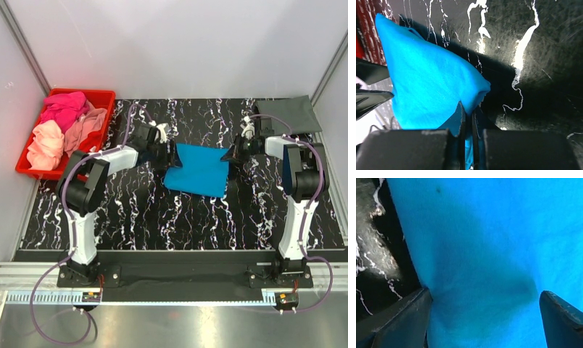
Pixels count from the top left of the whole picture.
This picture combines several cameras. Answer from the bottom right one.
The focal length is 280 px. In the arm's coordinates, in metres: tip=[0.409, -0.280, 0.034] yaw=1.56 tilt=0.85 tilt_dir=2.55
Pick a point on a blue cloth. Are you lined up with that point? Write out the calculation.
Blue cloth: pixel (543, 197)
Going straight down, the gripper lands at: (479, 296)
Gap right in the image: about 0.040 m
Gap up in the image: about 0.055 m
Image right, in the arm's axes = (cos(yaw), sin(yaw)) = (cos(1.56), sin(1.56)) = (0.011, 1.000)
Image up, in the arm's axes = (-sin(yaw), cos(yaw)) = (-1.000, 0.011)
Move = gap right * image right + gap up * image up = 0.040 * (0.011, 1.000) + 0.055 * (-1.000, 0.011) = (-0.055, 0.041) m
Target = tip + move = (0.409, -0.280) + (-0.055, 0.041) = (0.354, -0.239) m
Distance to move = sqrt((-0.055)^2 + 0.041^2) = 0.069 m
Lined up (within 0.02 m)? 0.069 >= 0.02, so no
